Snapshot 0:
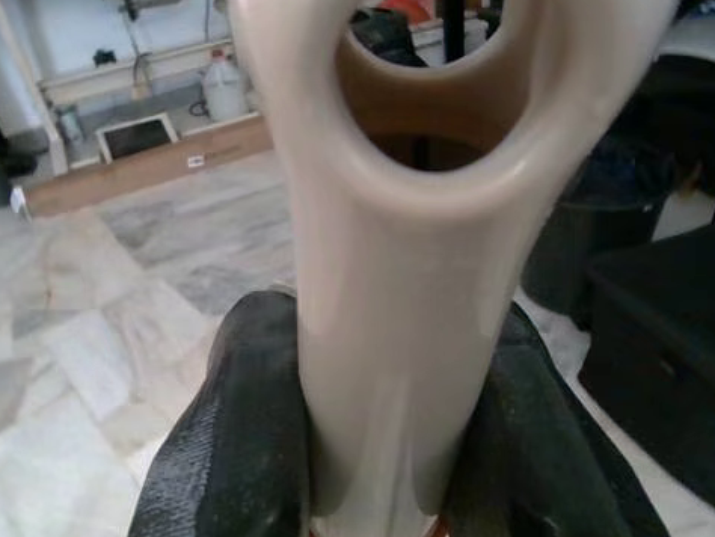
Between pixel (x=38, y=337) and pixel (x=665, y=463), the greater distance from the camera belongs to pixel (x=38, y=337).
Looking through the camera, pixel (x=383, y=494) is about 8 centimetres away.
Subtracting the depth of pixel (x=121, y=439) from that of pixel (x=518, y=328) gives -96 centimetres.
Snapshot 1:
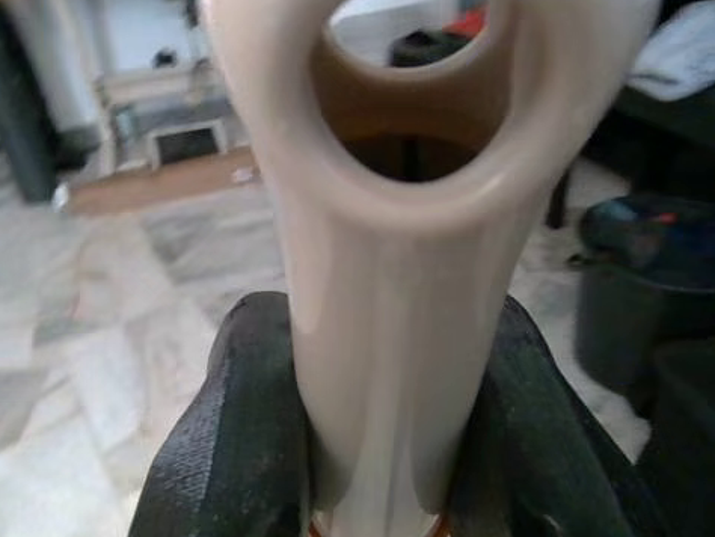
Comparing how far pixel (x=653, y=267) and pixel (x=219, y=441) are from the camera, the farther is pixel (x=653, y=267).
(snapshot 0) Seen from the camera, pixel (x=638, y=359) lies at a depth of 90 centimetres.
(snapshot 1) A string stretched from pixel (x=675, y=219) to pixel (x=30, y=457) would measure 114 centimetres.
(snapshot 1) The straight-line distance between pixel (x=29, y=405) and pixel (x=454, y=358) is 126 centimetres.
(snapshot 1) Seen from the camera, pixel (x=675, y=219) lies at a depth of 99 centimetres.
